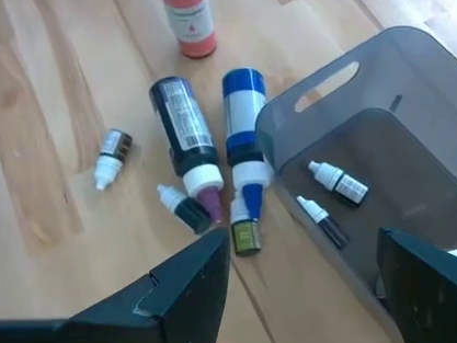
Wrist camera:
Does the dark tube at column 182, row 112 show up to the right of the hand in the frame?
no
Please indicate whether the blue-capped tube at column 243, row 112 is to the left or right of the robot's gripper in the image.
left
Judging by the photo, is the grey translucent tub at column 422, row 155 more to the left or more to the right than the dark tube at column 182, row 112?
right
